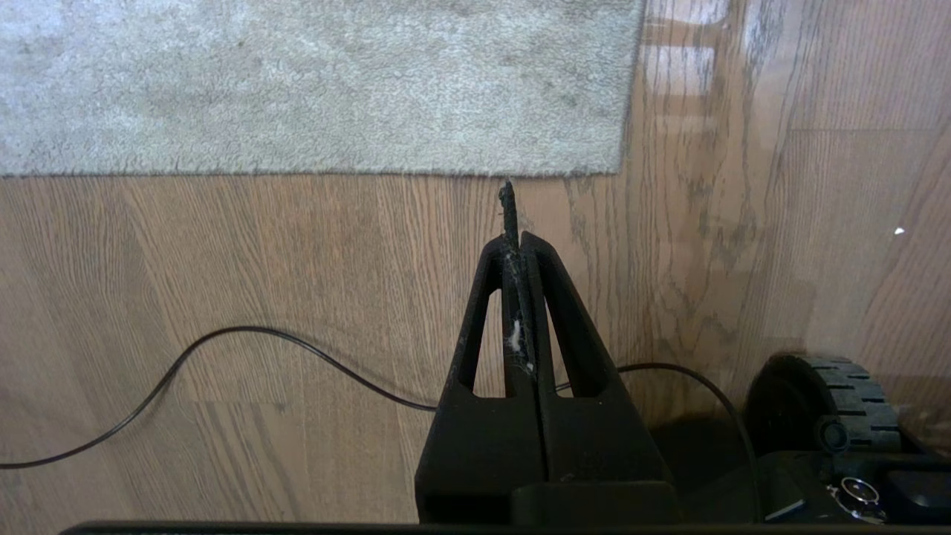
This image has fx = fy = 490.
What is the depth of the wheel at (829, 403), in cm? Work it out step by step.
True size ≈ 13.3 cm
Endpoints: (746, 405), (886, 402)
Apparent size = sqrt((886 - 746)^2 + (405 - 402)^2) = 140 px
Distance = focal length * true size / apparent size = 490 * 13.3 / 140 = 46.5 cm
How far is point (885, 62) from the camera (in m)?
0.408
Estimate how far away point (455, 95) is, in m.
0.412
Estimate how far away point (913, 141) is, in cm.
43.4
